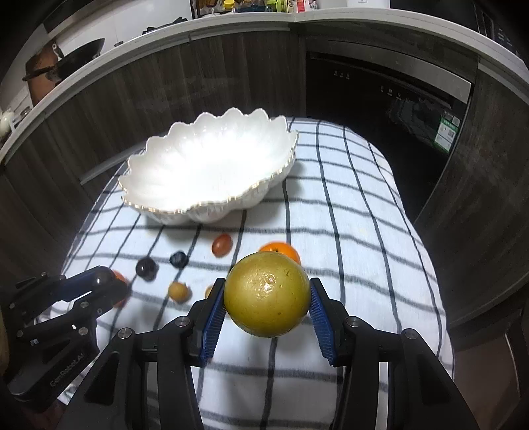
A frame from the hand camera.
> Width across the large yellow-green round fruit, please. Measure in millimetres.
Approx. 43 mm
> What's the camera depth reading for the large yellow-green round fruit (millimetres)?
Approx. 86 mm
